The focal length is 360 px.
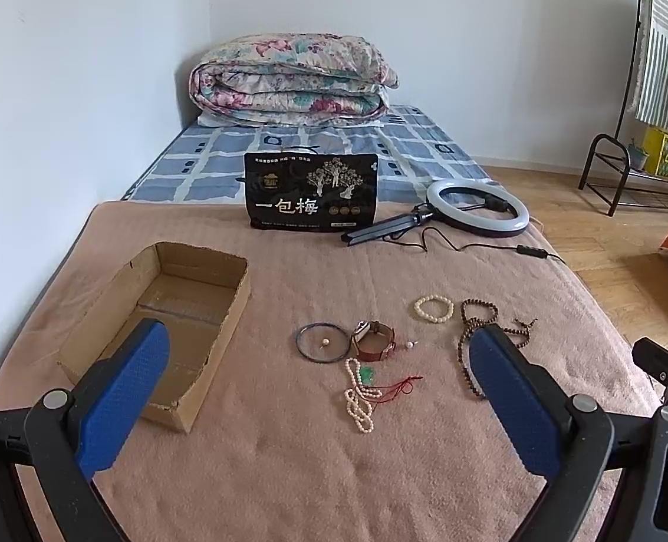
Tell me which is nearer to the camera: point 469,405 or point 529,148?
point 469,405

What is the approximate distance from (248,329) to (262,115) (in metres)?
0.945

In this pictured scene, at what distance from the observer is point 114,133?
2.266ft

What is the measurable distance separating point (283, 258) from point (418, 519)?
0.452 m

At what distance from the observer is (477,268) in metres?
0.624

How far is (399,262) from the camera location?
62.4 cm

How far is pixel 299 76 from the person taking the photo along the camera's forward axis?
3.661 ft

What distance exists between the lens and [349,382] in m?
0.429

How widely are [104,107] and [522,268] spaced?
0.935 m

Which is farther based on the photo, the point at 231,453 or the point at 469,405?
the point at 469,405

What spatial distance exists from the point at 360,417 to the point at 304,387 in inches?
2.96

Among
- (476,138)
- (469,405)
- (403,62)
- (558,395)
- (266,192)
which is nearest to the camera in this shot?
(558,395)

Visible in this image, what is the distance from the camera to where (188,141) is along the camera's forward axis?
1.075 metres

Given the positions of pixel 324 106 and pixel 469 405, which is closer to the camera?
pixel 469 405

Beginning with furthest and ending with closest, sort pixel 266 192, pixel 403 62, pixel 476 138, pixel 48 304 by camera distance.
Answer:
1. pixel 476 138
2. pixel 403 62
3. pixel 266 192
4. pixel 48 304

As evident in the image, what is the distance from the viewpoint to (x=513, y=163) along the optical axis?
190.6 cm

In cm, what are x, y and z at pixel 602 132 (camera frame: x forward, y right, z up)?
(178.5, 179.8, 82.7)

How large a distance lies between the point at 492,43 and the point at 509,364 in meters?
1.960

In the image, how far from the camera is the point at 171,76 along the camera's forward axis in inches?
38.97

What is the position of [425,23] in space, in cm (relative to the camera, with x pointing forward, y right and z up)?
(140.5, 46.2, 116.1)

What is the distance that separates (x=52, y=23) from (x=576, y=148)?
2553 mm

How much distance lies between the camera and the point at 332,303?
535 millimetres

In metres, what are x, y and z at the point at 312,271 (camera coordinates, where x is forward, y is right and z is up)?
(0.591, -0.034, -0.001)
